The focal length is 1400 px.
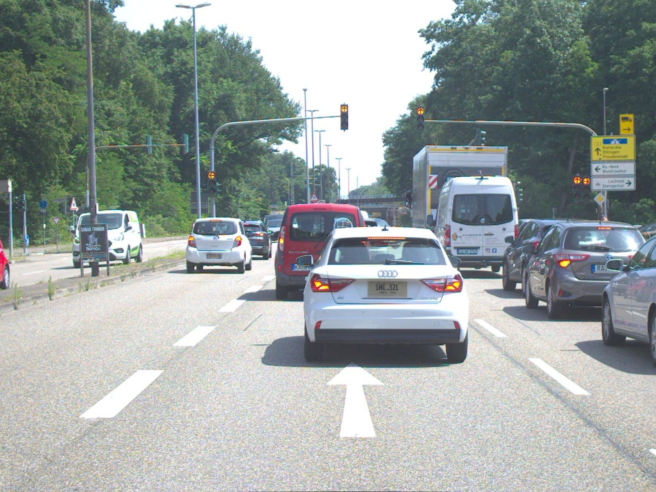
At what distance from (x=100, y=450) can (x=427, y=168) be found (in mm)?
36056

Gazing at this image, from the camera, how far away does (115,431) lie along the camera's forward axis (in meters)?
9.88

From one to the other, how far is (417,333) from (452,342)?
38cm

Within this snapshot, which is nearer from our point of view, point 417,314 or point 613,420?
point 613,420

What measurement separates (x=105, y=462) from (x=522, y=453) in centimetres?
265

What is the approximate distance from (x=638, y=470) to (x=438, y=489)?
146 centimetres

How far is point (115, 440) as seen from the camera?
9.50m

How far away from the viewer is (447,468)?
8.49m

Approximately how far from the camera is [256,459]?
29.0 feet

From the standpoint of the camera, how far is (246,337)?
58.0 ft

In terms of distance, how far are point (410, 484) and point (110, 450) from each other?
211 centimetres

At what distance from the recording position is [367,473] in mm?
8335

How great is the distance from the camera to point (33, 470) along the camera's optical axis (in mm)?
8408

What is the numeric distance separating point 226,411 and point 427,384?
8.38 feet

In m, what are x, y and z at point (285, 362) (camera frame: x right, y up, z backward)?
(-0.45, -1.20, -14.61)

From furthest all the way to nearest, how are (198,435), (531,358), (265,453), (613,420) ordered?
(531,358) > (613,420) > (198,435) > (265,453)

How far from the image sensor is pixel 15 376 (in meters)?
13.2

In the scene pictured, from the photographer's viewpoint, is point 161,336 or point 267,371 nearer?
point 267,371

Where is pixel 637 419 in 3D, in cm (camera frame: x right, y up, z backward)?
(233, -129, -1054)

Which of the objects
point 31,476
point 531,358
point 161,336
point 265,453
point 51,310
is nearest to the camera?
point 31,476

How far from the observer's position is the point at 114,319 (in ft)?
67.3

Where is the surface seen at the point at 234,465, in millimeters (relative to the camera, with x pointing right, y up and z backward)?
(-568, -1327, -8556)
